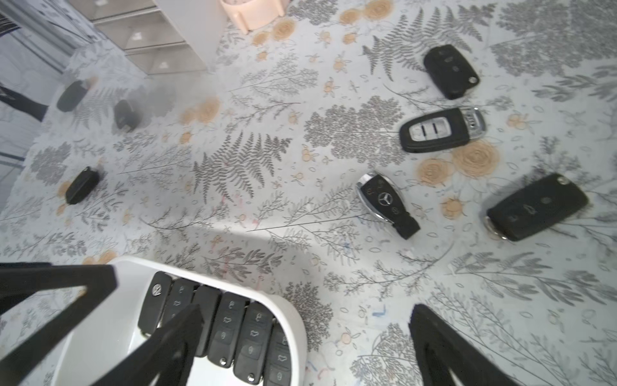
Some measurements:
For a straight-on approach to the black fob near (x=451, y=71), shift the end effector 0.16 meters right and 0.09 meters up.
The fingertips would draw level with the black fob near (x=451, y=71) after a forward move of 0.20 meters.
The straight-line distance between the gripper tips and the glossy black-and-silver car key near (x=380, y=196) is 0.15 meters.
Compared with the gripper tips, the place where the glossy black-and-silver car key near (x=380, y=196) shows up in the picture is higher.
